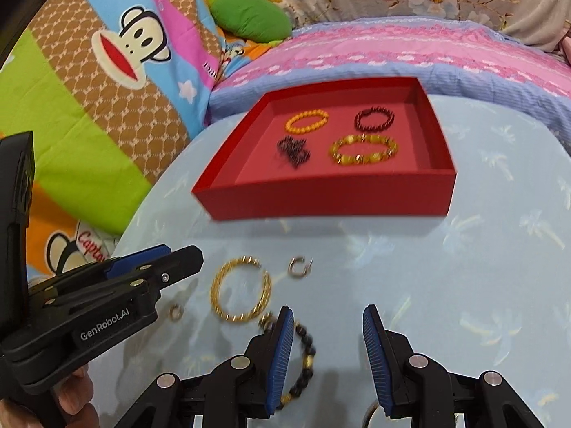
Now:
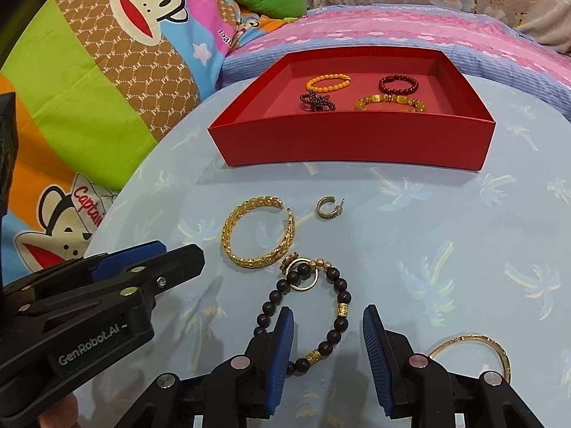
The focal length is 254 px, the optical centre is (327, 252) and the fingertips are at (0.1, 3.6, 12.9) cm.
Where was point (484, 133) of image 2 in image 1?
[446, 183]
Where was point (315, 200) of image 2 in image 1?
[288, 260]
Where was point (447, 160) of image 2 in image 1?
[412, 210]
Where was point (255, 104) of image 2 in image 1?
[235, 155]
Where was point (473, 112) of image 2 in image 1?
[441, 156]
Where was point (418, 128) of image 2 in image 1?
[382, 187]
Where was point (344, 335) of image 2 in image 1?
[311, 379]
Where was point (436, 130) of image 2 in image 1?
[400, 186]
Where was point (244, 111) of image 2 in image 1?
[223, 167]
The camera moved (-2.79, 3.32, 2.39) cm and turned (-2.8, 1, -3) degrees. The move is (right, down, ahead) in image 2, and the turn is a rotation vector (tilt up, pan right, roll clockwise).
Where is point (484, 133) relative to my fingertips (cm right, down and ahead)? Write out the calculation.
Same point in image 1: (446, 183)
Lens distortion: too large to triangulate
Depth by eye ≈ 14.8 cm
Right of the camera ≈ 11.8 cm
Down from the camera ≈ -8.9 cm
From the fingertips = (right, down, depth) − fingertips = (11.8, -8.9, 14.8) − (0.1, 3.6, 12.9) = (11.7, -12.5, 1.9) cm
Between the fingers? no
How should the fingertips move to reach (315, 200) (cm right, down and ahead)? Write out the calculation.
Same point in image 1: (288, 260)
Lens distortion: small
Corrected for the turn = (288, 260) rotated by (2.8, -1, 3) degrees = (283, 245)
Shift in y = 245 − 200 = 45 px
Pixels from centre = 245 − 252 = -7 px
Depth = (focal length × move down − pixels from centre × move ahead) ÷ shift = (254 × 3.32 − (-7) × 2.39) ÷ 45 = (843.28 − (-16.73)) ÷ 45 = 860.01 ÷ 45 = 19.1 cm
Right of the camera = (x − centre x) × depth ÷ focal length = (315 − 327) × 19.1 ÷ 254 = -0.9 cm
Down from the camera = (y − centre y) × depth ÷ focal length = (200 − 252) × 19.1 ÷ 254 = -3.9 cm
From the fingertips = (right, down, depth) − fingertips = (-0.9, -3.9, 19.1) − (0.1, 3.6, 12.9) = (-1.0, -7.5, 6.2) cm
Between the fingers? no
